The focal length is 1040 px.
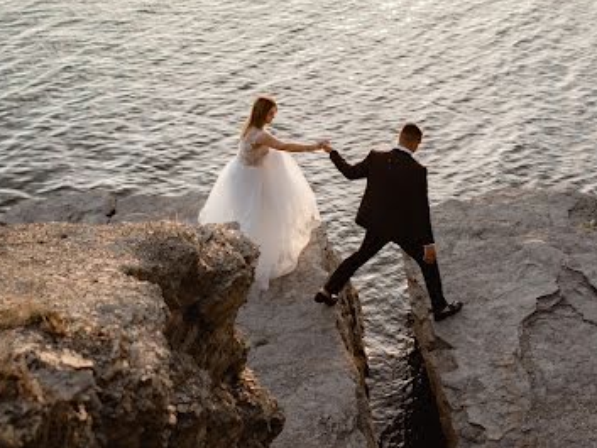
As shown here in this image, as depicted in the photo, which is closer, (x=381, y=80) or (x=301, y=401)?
(x=301, y=401)

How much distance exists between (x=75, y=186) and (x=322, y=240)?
5.70m

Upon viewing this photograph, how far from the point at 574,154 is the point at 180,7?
37.1ft

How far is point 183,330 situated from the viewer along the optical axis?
10.1m

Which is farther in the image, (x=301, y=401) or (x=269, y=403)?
(x=301, y=401)

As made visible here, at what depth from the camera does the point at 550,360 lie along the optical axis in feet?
47.2

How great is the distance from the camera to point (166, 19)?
86.7 ft

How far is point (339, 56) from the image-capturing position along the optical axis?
24.7 m

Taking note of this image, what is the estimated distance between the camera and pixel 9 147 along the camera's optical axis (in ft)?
68.2

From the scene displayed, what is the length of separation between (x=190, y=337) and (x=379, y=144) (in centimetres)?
1171

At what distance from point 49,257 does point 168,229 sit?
4.34ft

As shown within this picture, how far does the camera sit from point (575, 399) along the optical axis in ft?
45.1

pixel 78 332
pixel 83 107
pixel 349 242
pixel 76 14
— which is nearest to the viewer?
pixel 78 332

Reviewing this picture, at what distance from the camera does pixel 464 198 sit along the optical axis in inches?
767

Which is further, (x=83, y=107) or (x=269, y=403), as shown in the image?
(x=83, y=107)

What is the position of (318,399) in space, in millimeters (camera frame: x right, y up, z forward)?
(259, -2217, 13441)

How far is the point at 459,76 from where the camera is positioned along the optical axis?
78.9 ft

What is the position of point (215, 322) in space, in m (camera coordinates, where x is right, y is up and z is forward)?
(-0.82, -0.96, 10.40)

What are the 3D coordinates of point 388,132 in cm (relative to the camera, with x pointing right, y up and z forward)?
(186, 190, 2150)

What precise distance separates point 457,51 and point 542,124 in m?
3.80

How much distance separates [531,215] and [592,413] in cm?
504

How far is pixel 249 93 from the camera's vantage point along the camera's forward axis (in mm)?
23001

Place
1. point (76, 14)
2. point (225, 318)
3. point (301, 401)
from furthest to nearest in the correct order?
point (76, 14), point (301, 401), point (225, 318)
